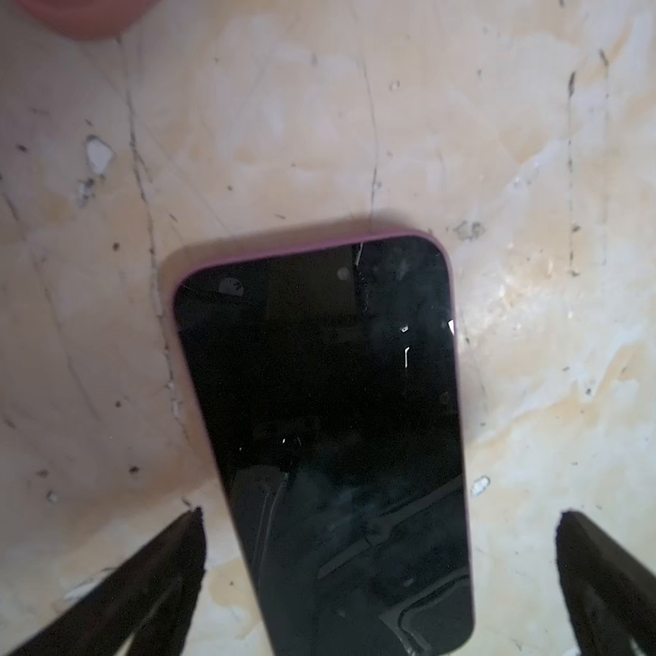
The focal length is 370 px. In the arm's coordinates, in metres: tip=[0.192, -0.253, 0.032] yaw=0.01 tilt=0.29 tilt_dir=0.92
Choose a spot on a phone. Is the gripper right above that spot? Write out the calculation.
Phone: at (316, 333)
Spot straight below the gripper: (366, 486)
Error right in the image ≈ -0.014 m
Error up in the image ≈ 0.047 m
Image right, in the arm's axes = (cos(yaw), sin(yaw)) = (cos(0.01), sin(0.01)) = (1.000, 0.010)
Image up, in the arm's axes = (-sin(yaw), cos(yaw)) = (-0.010, 1.000)
Move = error right * image right + error up * image up = -0.014 * (1.000, 0.010) + 0.047 * (-0.010, 1.000) = (-0.014, 0.047) m
New position = tip + move = (0.192, -0.253) + (-0.014, 0.047) = (0.178, -0.206) m
Length of the move = sqrt((-0.014)^2 + 0.047^2) = 0.049 m
Lined up (within 0.02 m)? 0.049 >= 0.02, so no
